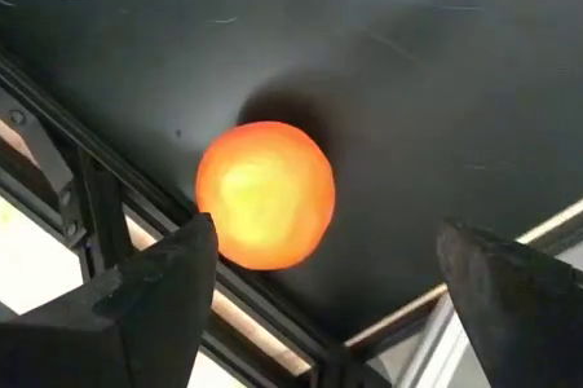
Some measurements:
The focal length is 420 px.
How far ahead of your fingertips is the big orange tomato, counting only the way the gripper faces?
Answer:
8.1 cm
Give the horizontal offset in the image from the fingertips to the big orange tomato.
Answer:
2.3 cm left
